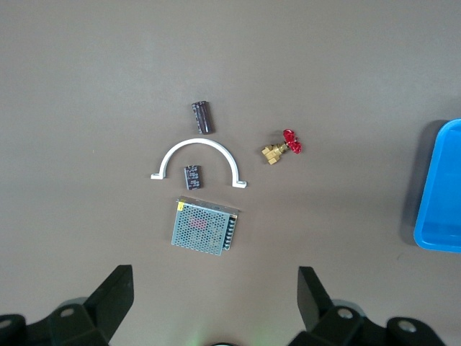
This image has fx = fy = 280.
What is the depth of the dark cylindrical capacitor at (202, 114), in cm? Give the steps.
True size ≈ 6.4 cm
Edges: (199, 101), (207, 133)
Size in pixels = √((207 - 199)² + (133 - 101)²) = 33 px
Distance from the camera = focal length · true size / size in pixels = 280 · 6.4 / 33 = 54.3 cm
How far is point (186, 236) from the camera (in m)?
0.594
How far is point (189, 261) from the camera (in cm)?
64.2
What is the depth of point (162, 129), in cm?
58.2
